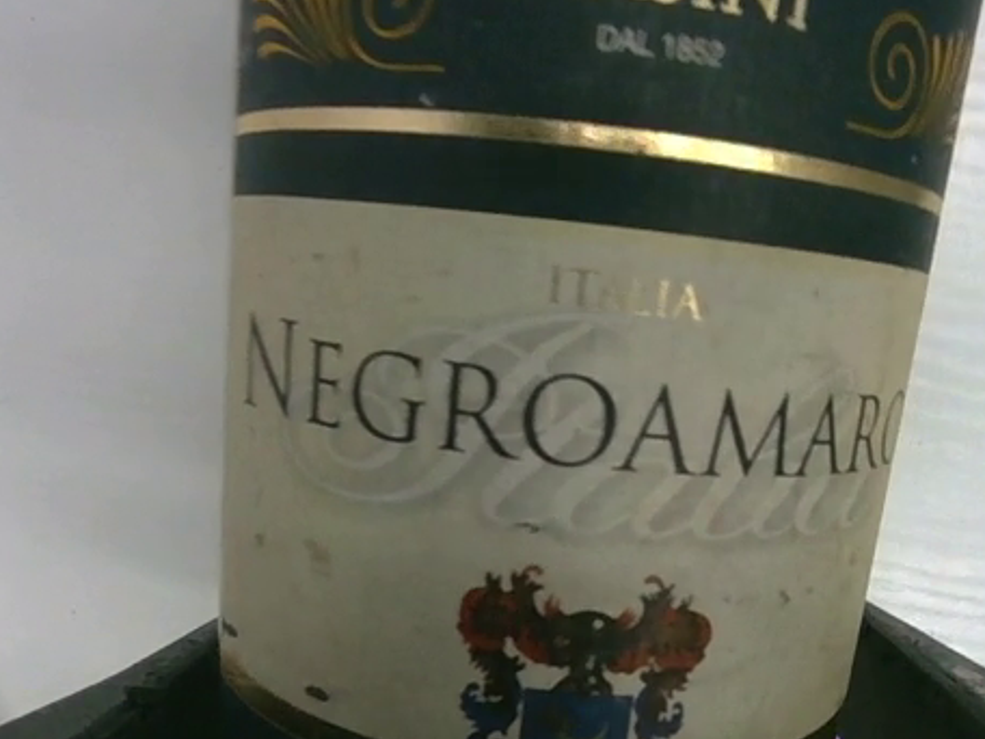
### Exercise: find the lateral displacement from the fingertips to the wine bottle at [592, 180].
0.4 centimeters right

### How much distance separates the camera from the wine bottle at [592, 180]?
7.7 centimeters

